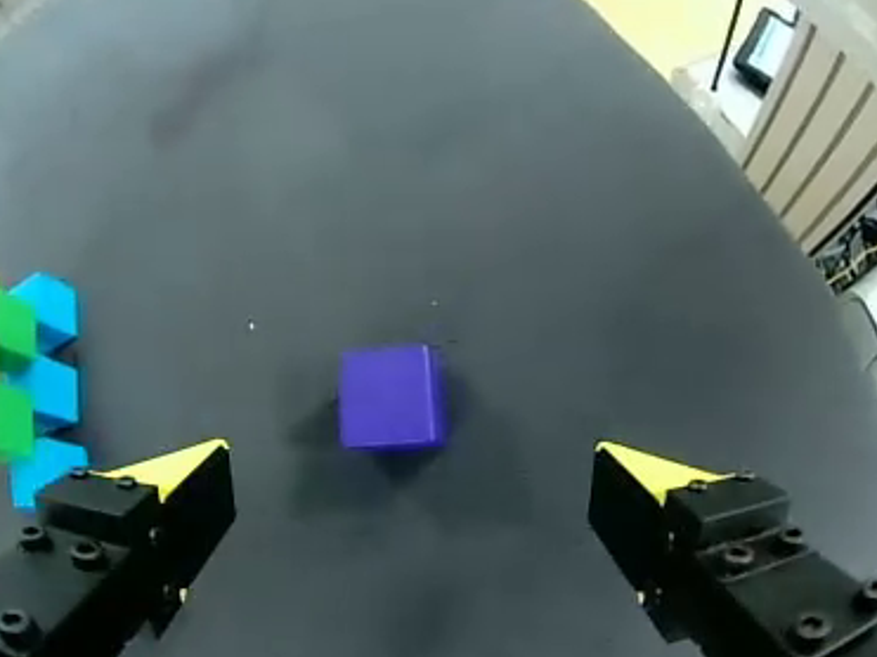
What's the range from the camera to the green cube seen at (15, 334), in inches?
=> 7.0 in
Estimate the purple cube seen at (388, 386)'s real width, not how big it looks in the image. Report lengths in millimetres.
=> 32 mm
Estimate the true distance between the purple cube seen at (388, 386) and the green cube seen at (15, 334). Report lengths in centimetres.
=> 18.0 cm
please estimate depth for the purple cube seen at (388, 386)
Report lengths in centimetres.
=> 14.9 cm
